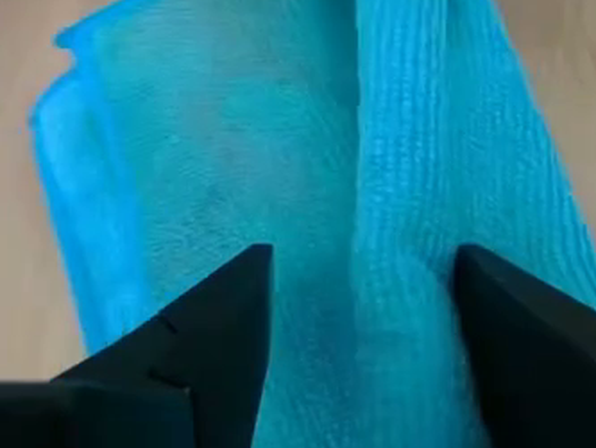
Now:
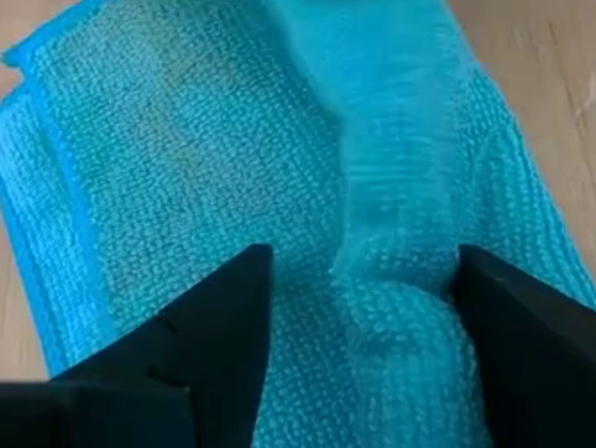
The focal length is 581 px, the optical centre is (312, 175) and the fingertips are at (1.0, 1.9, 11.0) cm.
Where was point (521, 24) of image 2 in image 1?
[564, 50]
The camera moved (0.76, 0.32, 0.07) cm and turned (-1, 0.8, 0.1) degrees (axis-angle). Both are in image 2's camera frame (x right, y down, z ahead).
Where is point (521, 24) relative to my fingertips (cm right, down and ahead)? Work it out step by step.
Match in image 1: (564, 50)
Lens distortion: small
Without the rotation = (564, 50) rotated by (1, -0.8, -0.1) degrees = (555, 40)
Shift in x = 555 - 521 = 34 px
Pixels from centre = 555 - 312 = 243 px
Depth = (focal length * move right - pixels from centre * move ahead) / shift = (581 * 0.76 - 243 * 0.07) / 34 = (441.56 - 17.01) / 34 = 424.55 / 34 = 12.5 cm
Right of the camera = (x - centre x) * depth / focal length = (521 - 312) * 12.5 / 581 = 4.5 cm
Down from the camera = (y - centre y) * depth / focal length = (24 - 175) * 12.5 / 581 = -3.2 cm
Offset = (right, down, depth) - fingertips = (4.5, -3.2, 12.5) - (1.0, 1.9, 11.0) = (3.5, -5.1, 1.5) cm
Between the fingers? no
